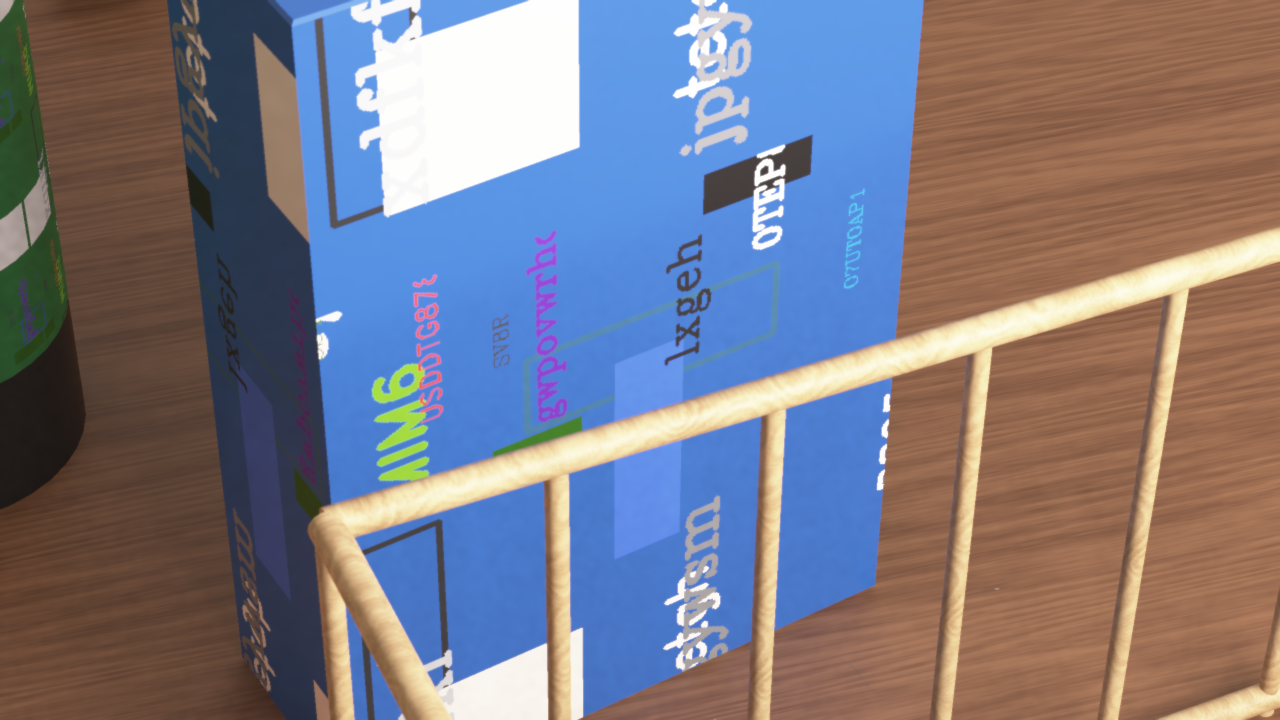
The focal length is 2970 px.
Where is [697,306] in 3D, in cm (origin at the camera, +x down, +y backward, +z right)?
(-1.2, -64.6, 1.3)

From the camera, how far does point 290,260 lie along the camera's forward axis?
1.928ft

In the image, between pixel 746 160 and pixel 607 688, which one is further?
pixel 607 688

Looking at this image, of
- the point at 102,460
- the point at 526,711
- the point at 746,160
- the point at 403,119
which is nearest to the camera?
the point at 403,119

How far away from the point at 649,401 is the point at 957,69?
0.961 feet

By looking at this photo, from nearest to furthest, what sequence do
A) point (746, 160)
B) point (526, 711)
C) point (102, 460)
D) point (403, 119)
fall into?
point (403, 119)
point (746, 160)
point (526, 711)
point (102, 460)

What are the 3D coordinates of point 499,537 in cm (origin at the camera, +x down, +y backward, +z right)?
(3.9, -65.4, -3.1)

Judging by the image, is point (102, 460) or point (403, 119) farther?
point (102, 460)

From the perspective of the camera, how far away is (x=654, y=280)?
0.634 metres

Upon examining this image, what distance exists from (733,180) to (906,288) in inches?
8.35

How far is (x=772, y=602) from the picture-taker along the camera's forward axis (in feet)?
1.993

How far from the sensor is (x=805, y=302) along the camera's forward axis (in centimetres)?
66.5

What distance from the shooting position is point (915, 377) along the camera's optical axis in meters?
0.804

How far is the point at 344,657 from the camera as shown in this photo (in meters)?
0.564

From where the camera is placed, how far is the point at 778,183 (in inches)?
25.10

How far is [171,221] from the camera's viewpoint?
854 millimetres

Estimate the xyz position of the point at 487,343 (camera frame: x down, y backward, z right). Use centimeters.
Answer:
(-0.3, -61.7, -3.2)

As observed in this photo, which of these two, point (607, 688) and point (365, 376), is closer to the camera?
point (365, 376)

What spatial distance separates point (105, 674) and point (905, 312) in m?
0.246

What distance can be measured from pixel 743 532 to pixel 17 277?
0.619 ft

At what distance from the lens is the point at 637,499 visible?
0.673 metres

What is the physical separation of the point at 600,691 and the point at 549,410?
0.315ft

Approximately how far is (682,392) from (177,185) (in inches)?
10.19
